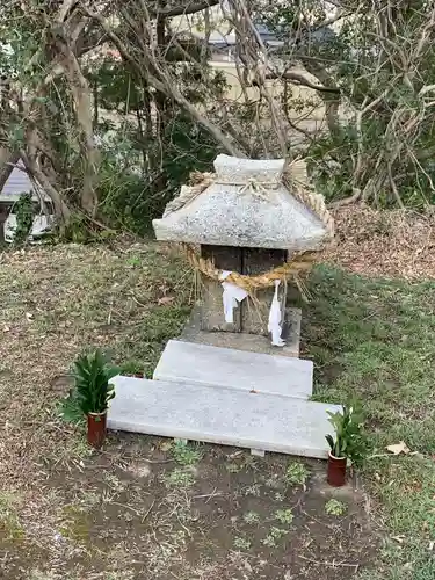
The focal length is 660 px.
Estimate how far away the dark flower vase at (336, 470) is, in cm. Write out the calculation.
Edge pixels: (337, 456), (335, 487)
Actual size ≈ 13.8 cm
Apparent size = sqrt((337 - 335)^2 + (487 - 456)^2) = 31 px
Depth = focal length * actual size / apparent size = 660 * 13.8 / 31 = 293.8 cm
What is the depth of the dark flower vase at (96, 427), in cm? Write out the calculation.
Edge pixels: (96, 413), (96, 448)
Actual size ≈ 16.8 cm
Apparent size = 448 - 413 = 35 px
Depth = focal length * actual size / apparent size = 660 * 16.8 / 35 = 316.8 cm
